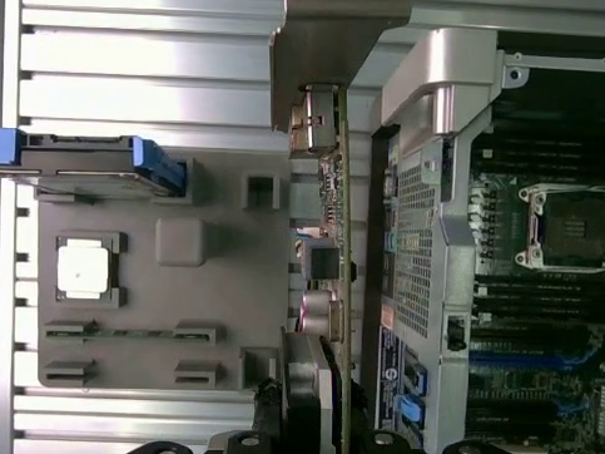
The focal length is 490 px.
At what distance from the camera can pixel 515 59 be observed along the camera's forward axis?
0.919 feet

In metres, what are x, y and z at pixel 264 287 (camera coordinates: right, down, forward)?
(-0.033, 0.054, 0.431)

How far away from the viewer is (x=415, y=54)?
300mm

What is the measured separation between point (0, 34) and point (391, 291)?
0.405 meters

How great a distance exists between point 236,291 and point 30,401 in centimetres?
21.1

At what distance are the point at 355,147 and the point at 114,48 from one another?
229mm

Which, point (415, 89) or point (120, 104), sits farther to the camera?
point (120, 104)

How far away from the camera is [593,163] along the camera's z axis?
432mm

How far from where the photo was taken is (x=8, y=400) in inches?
16.62

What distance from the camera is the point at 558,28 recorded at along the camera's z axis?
45.4cm

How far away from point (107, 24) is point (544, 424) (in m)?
0.521

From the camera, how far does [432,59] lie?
0.281 metres

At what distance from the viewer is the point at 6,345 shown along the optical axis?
1.389 ft

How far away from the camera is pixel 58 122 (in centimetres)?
43.2

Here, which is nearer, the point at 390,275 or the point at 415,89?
the point at 415,89

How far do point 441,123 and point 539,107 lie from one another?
162 mm

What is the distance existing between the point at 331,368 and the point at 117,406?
14.63 inches

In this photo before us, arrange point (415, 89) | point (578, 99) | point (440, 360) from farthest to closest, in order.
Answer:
point (578, 99) > point (415, 89) > point (440, 360)

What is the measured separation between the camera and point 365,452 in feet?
0.336

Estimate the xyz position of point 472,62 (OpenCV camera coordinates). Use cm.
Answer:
(9.3, -9.0, 27.7)

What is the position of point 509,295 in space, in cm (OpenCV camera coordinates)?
(17.8, 5.9, 42.6)

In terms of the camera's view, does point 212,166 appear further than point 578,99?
Yes

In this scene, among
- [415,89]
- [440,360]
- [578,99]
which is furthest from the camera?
[578,99]
